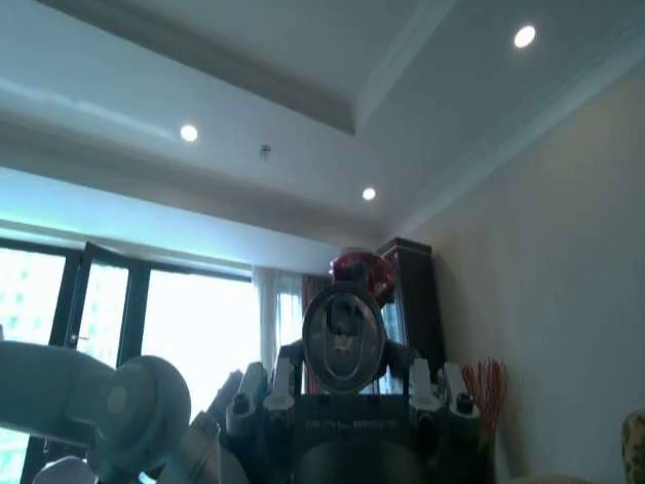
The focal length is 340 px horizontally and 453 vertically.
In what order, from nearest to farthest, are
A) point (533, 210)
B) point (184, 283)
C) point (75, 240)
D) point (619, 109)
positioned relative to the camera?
point (619, 109) < point (533, 210) < point (75, 240) < point (184, 283)

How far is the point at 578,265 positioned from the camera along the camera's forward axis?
1.958 metres

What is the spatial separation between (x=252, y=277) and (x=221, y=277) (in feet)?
1.241

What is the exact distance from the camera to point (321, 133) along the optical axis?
243.3 centimetres

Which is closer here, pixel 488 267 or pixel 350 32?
pixel 350 32

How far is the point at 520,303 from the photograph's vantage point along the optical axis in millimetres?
2241

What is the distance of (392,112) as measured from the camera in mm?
2332

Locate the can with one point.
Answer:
(346,328)

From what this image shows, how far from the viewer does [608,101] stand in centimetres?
193.1

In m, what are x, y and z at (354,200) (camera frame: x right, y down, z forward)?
(0.310, -0.296, 3.220)

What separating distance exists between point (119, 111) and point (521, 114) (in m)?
2.708

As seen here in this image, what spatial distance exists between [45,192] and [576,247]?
139.66 inches

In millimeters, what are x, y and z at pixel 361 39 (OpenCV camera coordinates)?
(233, -921, 2032)

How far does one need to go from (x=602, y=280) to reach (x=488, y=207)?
84.5 centimetres

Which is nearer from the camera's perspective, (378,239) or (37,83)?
(37,83)

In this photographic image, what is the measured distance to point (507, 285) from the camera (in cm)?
233.1

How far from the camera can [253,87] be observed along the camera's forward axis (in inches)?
83.11

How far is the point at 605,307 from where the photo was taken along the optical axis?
5.983ft
